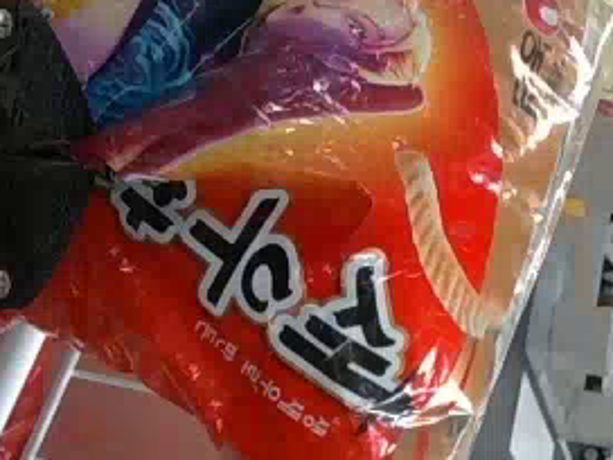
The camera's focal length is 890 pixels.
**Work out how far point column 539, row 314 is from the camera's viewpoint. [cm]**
Point column 539, row 314 lies at roughly 580.6 centimetres from the camera.

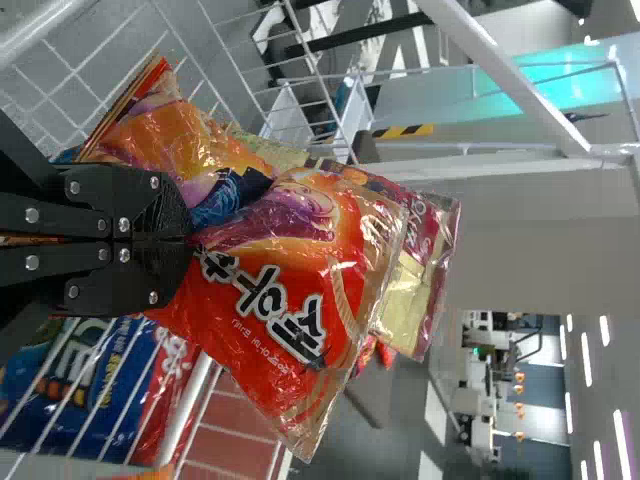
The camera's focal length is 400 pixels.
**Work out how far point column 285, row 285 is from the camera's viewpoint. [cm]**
Point column 285, row 285 lies at roughly 18.5 centimetres from the camera.

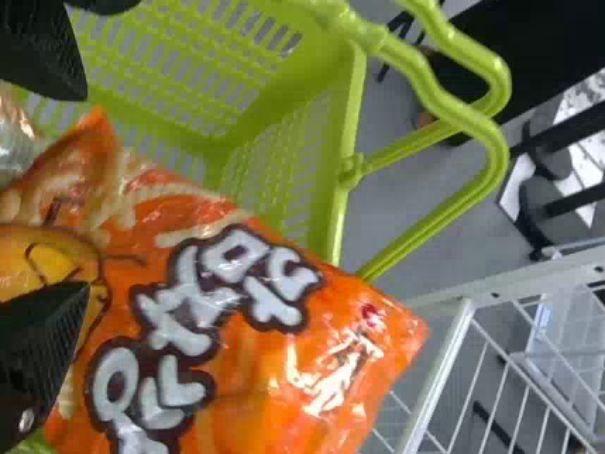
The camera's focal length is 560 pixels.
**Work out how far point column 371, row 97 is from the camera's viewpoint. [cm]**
Point column 371, row 97 lies at roughly 196.4 centimetres from the camera.

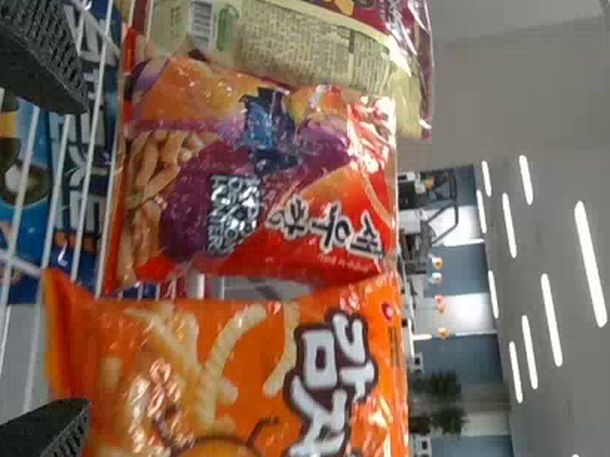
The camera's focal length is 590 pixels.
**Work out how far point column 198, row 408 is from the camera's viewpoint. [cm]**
Point column 198, row 408 lies at roughly 27.7 centimetres from the camera.

